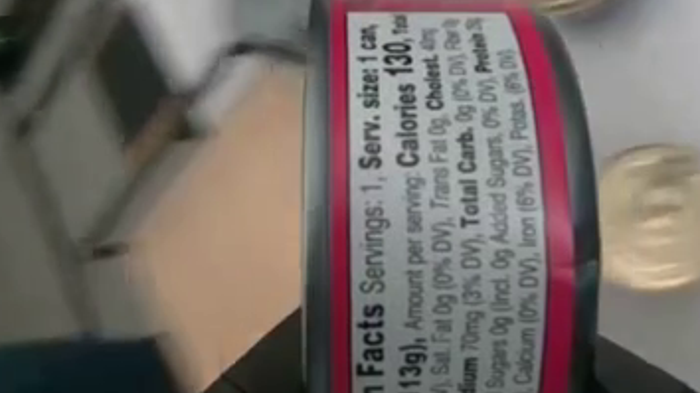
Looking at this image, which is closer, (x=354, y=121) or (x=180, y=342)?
(x=354, y=121)

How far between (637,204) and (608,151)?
60mm

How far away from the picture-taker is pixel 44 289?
260.3cm

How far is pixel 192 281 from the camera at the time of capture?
44.1 centimetres

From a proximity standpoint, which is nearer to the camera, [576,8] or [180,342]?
[576,8]

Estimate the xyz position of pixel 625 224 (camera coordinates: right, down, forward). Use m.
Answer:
(0.162, 0.016, 0.366)

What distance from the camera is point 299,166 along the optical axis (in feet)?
1.23

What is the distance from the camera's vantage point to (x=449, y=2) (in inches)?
3.48

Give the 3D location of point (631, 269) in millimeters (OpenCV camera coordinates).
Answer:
(164, 42, 361)

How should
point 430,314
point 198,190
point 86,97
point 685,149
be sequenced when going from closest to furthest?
1. point 430,314
2. point 685,149
3. point 198,190
4. point 86,97

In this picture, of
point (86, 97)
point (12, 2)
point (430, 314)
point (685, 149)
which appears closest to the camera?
point (430, 314)

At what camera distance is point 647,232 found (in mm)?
358

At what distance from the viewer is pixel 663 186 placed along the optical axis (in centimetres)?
35.3

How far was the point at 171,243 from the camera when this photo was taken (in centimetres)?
45.6

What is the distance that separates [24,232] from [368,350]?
9.688 feet

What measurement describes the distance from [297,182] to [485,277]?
31.0cm

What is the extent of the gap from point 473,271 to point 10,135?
3.05 metres

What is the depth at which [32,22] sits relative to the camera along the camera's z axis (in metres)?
0.84

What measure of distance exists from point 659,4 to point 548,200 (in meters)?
0.38

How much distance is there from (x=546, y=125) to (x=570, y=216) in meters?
0.01

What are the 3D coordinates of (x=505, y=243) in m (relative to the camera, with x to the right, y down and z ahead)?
(0.017, 0.005, 0.071)

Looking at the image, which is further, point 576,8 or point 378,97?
point 576,8

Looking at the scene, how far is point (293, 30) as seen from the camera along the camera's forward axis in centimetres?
53.4
